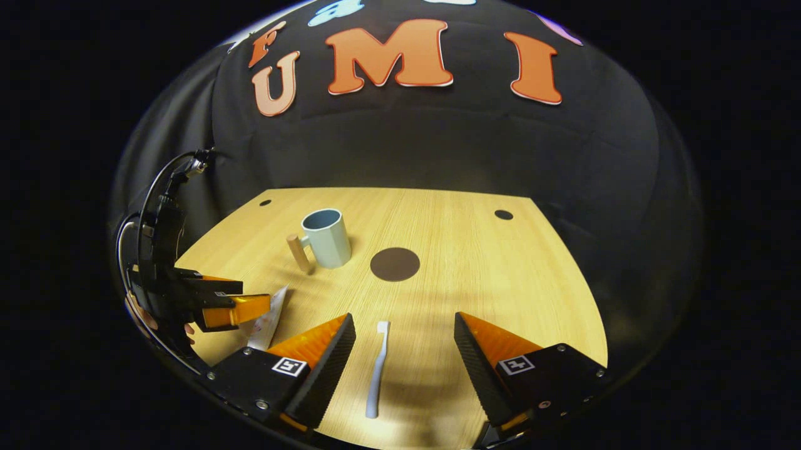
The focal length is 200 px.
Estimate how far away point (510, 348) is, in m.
0.081
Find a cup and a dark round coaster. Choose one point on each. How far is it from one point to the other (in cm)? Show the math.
Cup: pixel (318, 232), depth ≈ 28.5 cm
Dark round coaster: pixel (396, 261), depth ≈ 34.4 cm
Gap across the image ≈ 13.0 cm
Depth gap = 34.4 - 28.5 = 5.9 cm
Straight-line distance = √(gap across the image² + depth gap²) = √(13.0² + 5.9²) = 14.3 cm
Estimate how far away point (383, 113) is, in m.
0.477
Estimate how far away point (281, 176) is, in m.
0.693
